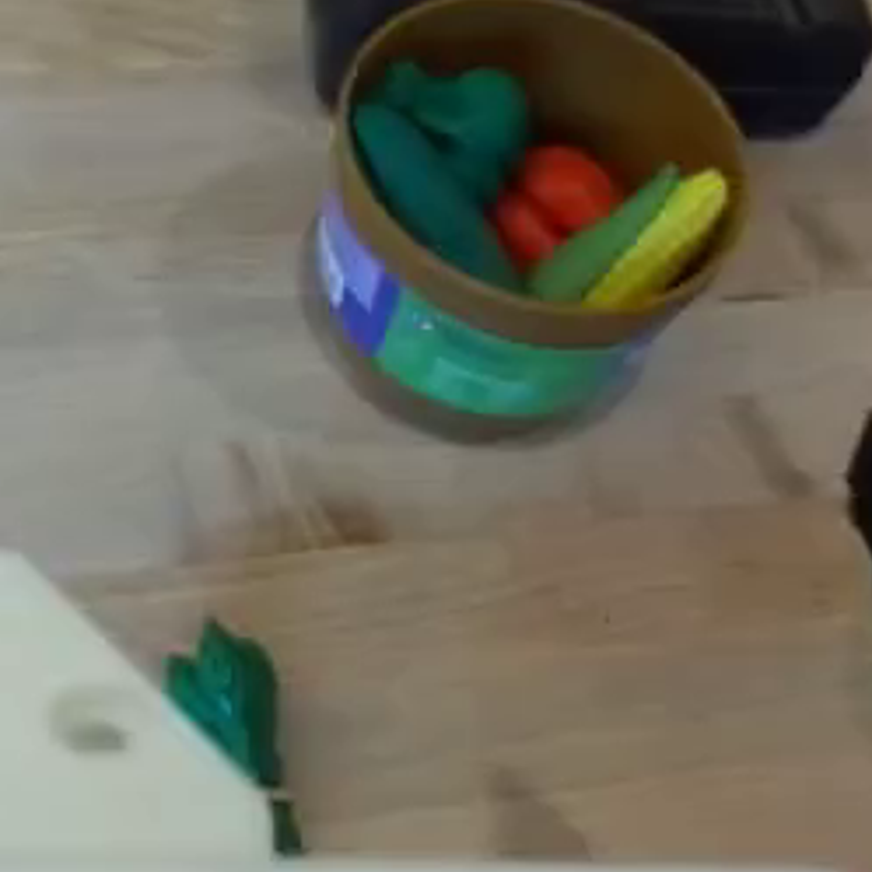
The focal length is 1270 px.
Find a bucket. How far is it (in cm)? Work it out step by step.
Location: (488, 362)
Edges: (485, 435), (574, 3)
Size in the image = √((574 − 485)² + (435 − 3)²) = 441 px
Actual size ≈ 15.6 cm
Depth = focal length × actual size / size in the image = 1270 × 15.6 / 441 = 44.9 cm
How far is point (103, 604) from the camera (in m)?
0.421
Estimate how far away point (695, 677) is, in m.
0.434
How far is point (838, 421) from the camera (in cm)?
49.5
